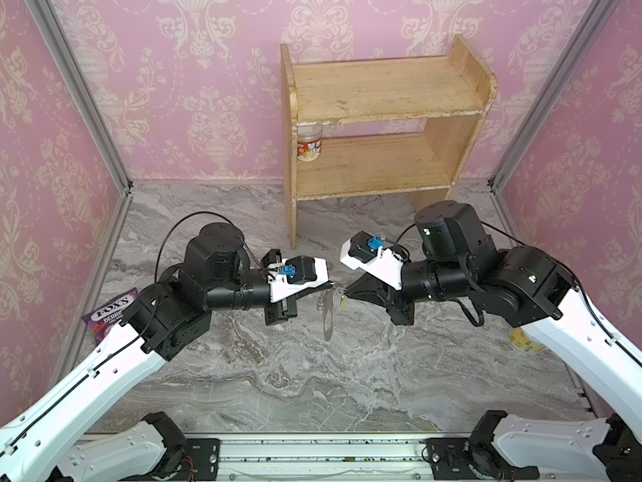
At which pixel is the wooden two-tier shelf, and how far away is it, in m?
(423, 168), 0.971 m
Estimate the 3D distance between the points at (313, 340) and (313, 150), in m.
0.456
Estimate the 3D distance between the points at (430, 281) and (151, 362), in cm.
36.0
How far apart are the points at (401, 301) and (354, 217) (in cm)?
62.5
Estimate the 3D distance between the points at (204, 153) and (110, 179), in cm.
31.1
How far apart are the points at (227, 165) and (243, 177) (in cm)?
7.1
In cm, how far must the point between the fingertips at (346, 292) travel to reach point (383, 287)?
8.3
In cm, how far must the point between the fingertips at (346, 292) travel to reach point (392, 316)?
8.7
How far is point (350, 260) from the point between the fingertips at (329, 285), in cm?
9.5
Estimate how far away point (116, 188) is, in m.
1.251
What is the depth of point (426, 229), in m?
0.479
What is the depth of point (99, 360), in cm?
43.3
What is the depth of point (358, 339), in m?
0.904
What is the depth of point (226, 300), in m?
0.519
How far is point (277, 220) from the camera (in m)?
1.141
